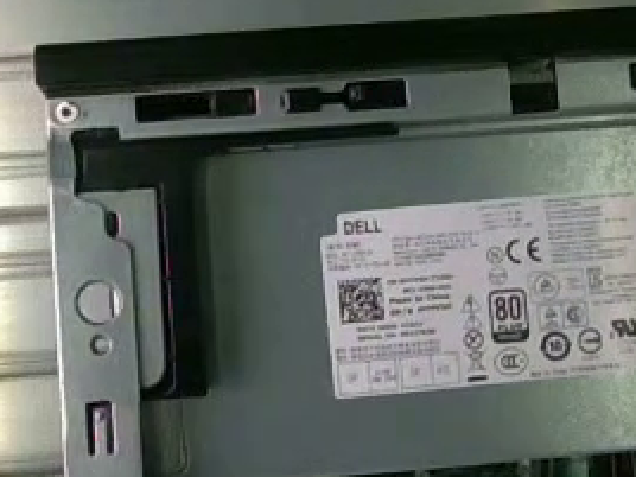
Q: Check: point (461, 60) nearer than 500 millimeters to camera?
a) No
b) Yes
A: b) Yes
Q: depth of point (589, 169)
a) 334 millimeters
b) 228 millimeters
A: b) 228 millimeters
Q: Of the two, point (338, 98) and point (48, 433), which one is farther back?
a) point (48, 433)
b) point (338, 98)
A: a) point (48, 433)
